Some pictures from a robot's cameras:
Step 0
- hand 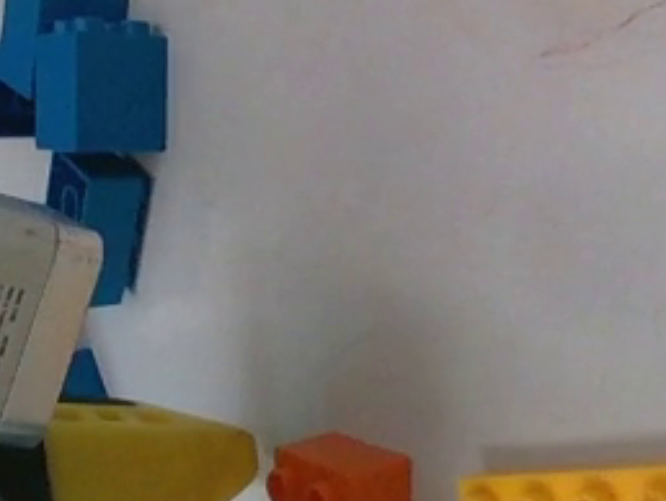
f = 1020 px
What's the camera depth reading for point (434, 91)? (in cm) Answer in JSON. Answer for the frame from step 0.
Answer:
{"estimate_cm": 23.7}
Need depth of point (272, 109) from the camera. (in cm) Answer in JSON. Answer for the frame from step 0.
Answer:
{"estimate_cm": 29.2}
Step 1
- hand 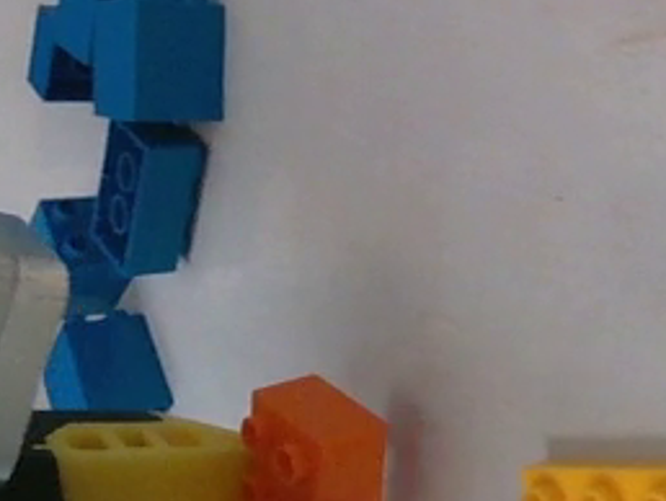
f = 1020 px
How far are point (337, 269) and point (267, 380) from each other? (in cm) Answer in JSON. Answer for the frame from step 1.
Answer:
{"estimate_cm": 5.5}
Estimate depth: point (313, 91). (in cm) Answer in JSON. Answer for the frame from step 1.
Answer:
{"estimate_cm": 29.4}
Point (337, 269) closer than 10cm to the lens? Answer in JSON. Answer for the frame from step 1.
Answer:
{"estimate": false}
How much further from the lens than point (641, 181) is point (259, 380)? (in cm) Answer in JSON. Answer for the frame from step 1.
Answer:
{"estimate_cm": 13.1}
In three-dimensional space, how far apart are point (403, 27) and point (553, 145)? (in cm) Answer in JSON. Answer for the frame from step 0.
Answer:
{"estimate_cm": 5.6}
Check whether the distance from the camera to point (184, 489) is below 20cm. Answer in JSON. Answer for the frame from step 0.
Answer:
{"estimate": false}
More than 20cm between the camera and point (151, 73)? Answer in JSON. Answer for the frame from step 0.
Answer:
{"estimate": true}
